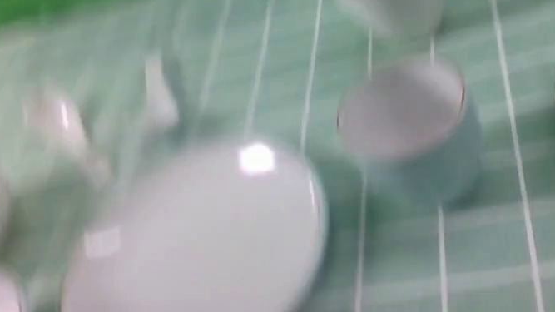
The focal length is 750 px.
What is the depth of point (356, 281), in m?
0.413
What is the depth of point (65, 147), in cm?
61.1
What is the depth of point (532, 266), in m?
0.379
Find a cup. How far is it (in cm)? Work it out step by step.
Location: (407, 122)
Opposite edges: (385, 68), (439, 204)
Size in the image = √((439 − 385)² + (204 − 68)²) = 146 px
Physical size ≈ 8.7 cm
Distance = focal length × physical size ÷ size in the image = 750 × 8.7 ÷ 146 = 44.7 cm
